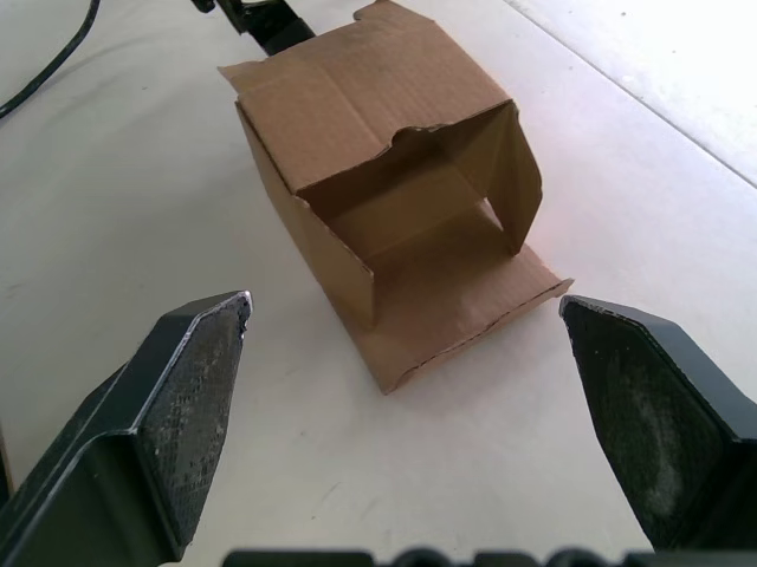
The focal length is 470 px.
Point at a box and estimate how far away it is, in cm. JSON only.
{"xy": [414, 174], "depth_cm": 25.9}
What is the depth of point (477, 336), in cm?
20.9
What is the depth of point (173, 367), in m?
0.066
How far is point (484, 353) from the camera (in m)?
0.207
